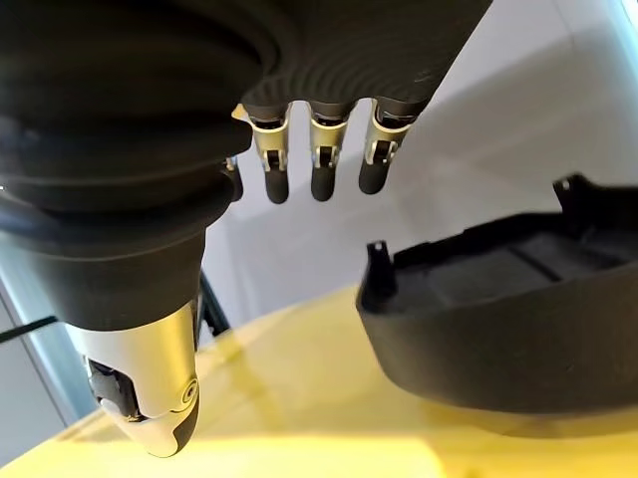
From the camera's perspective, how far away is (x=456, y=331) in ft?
0.313

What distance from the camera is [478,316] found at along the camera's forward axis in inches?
3.57

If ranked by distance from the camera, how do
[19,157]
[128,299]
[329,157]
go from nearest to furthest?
[19,157]
[128,299]
[329,157]

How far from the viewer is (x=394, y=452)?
0.111 m

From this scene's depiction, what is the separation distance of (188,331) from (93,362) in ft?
0.081

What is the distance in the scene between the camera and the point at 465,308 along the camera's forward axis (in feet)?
0.301

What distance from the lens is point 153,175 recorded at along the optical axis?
0.173 feet

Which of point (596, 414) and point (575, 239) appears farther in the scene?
point (575, 239)

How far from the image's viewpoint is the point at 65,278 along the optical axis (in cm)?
6.4

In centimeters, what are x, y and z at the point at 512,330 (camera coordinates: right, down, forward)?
(5.8, 2.1, 8.7)

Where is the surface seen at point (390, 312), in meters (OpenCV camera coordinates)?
(0.053, 0.036, 0.193)

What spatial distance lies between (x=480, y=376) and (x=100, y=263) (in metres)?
0.105

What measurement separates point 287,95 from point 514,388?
0.102 m

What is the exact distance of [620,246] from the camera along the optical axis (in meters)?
0.182

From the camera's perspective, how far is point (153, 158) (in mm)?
51

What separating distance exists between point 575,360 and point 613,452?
25 millimetres

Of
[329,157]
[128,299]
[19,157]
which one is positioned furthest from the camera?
[329,157]

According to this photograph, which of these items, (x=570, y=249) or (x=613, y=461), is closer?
(x=613, y=461)

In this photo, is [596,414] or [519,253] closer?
[596,414]

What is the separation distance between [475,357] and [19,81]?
117 millimetres

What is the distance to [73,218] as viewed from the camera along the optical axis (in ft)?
0.177

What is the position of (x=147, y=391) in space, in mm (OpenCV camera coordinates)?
(-44, 38, 88)

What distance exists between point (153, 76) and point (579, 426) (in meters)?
0.135
